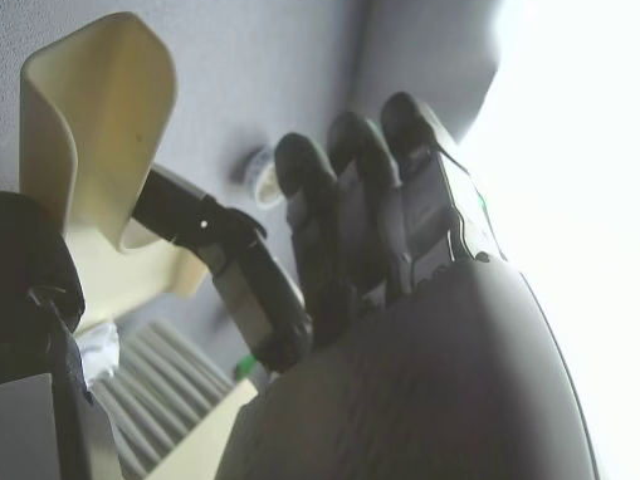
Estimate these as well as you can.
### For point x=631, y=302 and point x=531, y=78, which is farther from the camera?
Point x=631, y=302.

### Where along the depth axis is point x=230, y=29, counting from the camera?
7.9 in.

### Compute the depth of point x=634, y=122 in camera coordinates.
11.6 in.

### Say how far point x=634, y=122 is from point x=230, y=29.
11.0 in.

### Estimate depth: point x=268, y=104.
10.1 in.

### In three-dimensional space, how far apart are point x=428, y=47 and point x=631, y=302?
11.8 in.

